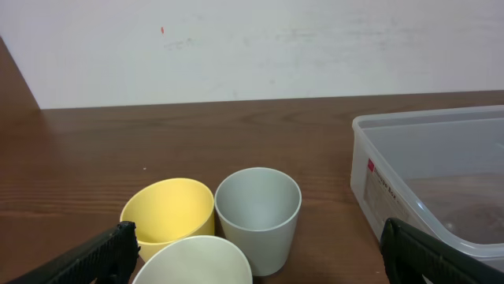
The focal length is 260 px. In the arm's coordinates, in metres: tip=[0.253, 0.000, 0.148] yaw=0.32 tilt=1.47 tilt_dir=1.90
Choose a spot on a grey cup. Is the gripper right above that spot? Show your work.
Grey cup: pixel (257, 194)
Where the gripper would land: below the picture
Error right in the picture: about 0.001 m
Error up in the picture: about 0.136 m
Picture right, in the arm's axes = (cos(yaw), sin(yaw)) = (cos(0.32), sin(0.32)) = (0.949, 0.315)
Picture up, in the arm's axes = (-sin(yaw), cos(yaw)) = (-0.315, 0.949)
Move = error right * picture right + error up * picture up = 0.001 * (0.949, 0.315) + 0.136 * (-0.315, 0.949) = (-0.042, 0.129) m
Goal = tip + move = (0.253, 0.000) + (-0.042, 0.129) = (0.211, 0.129) m
Length of the move = sqrt((-0.042)^2 + 0.129^2) = 0.136 m
Lined up (within 0.02 m)? 0.136 >= 0.02, so no
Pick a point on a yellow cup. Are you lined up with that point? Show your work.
Yellow cup: pixel (168, 209)
Where the gripper would land: below the picture
Error right in the picture: about -0.088 m
Error up in the picture: about 0.118 m
Picture right, in the arm's axes = (cos(yaw), sin(yaw)) = (cos(0.32), sin(0.32)) = (0.949, 0.315)
Picture up, in the arm's axes = (-sin(yaw), cos(yaw)) = (-0.315, 0.949)
Move = error right * picture right + error up * picture up = -0.088 * (0.949, 0.315) + 0.118 * (-0.315, 0.949) = (-0.121, 0.084) m
Goal = tip + move = (0.253, 0.000) + (-0.121, 0.084) = (0.132, 0.084) m
Length of the move = sqrt((-0.121)^2 + 0.084^2) = 0.147 m
Lined up (within 0.02 m)? 0.147 >= 0.02, so no
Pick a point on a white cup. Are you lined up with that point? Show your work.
White cup: pixel (200, 259)
Where the gripper would land: below the picture
Error right in the picture: about -0.042 m
Error up in the picture: about 0.053 m
Picture right, in the arm's axes = (cos(yaw), sin(yaw)) = (cos(0.32), sin(0.32)) = (0.949, 0.315)
Picture up, in the arm's axes = (-sin(yaw), cos(yaw)) = (-0.315, 0.949)
Move = error right * picture right + error up * picture up = -0.042 * (0.949, 0.315) + 0.053 * (-0.315, 0.949) = (-0.057, 0.037) m
Goal = tip + move = (0.253, 0.000) + (-0.057, 0.037) = (0.196, 0.037) m
Length of the move = sqrt((-0.057)^2 + 0.037^2) = 0.068 m
Lined up (within 0.02 m)? 0.068 >= 0.02, so no
